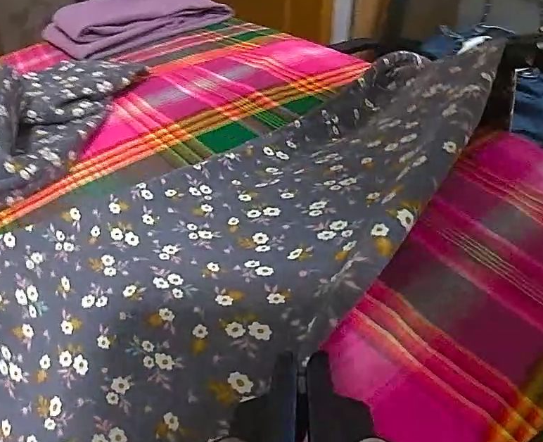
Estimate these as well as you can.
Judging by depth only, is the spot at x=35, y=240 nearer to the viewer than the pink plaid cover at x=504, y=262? Yes.
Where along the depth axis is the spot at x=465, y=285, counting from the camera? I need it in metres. 0.194 metres from the camera.
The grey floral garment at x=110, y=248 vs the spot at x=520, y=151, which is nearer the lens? Pretty sure it's the grey floral garment at x=110, y=248.
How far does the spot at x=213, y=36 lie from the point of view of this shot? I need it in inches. 19.3 inches or so.
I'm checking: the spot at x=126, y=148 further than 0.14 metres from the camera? Yes.
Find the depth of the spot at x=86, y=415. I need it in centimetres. That's 11.9 centimetres.
